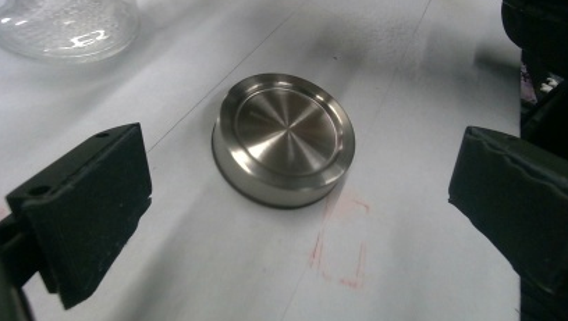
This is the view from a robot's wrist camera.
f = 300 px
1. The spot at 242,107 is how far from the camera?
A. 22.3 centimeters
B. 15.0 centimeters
B
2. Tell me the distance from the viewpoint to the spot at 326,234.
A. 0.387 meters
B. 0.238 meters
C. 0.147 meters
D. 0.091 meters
C
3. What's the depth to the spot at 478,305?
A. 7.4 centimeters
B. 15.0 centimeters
B
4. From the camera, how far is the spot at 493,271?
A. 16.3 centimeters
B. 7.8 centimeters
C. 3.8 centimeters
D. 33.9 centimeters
A
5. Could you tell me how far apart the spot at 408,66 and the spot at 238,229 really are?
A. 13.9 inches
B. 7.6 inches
B
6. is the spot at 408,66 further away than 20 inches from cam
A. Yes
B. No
B
